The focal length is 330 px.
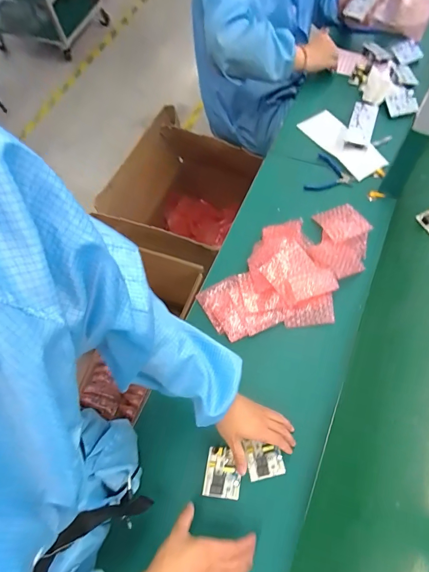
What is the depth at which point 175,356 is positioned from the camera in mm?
440

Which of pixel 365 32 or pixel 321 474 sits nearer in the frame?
pixel 321 474

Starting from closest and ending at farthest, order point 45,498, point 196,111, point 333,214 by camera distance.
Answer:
point 45,498 < point 333,214 < point 196,111

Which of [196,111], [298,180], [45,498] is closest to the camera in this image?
[45,498]

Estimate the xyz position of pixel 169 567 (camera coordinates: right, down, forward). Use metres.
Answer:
(-0.061, 0.372, 0.389)

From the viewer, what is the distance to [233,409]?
19.82 inches

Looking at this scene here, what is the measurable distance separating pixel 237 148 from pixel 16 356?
1203mm

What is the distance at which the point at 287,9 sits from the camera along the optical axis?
1.15 m

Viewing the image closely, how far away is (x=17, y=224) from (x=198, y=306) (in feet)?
1.67

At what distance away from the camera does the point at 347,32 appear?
1.22 m

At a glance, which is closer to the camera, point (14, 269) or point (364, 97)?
point (14, 269)

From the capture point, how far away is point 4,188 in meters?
0.24

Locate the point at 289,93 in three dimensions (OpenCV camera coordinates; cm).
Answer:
(27.6, -65.7, 129.4)

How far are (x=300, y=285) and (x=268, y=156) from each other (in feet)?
1.55

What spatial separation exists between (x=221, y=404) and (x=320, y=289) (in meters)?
0.33

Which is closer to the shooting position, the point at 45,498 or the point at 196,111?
the point at 45,498

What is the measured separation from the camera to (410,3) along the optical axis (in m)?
1.21

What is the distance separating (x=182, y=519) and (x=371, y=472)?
1.345 feet

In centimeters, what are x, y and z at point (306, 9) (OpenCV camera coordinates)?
(29.5, -82.1, 116.0)

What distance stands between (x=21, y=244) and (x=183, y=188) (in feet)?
4.65

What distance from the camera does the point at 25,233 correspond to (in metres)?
0.25

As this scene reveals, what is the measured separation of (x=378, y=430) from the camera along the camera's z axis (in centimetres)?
63.2

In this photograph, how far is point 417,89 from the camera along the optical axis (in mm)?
1017
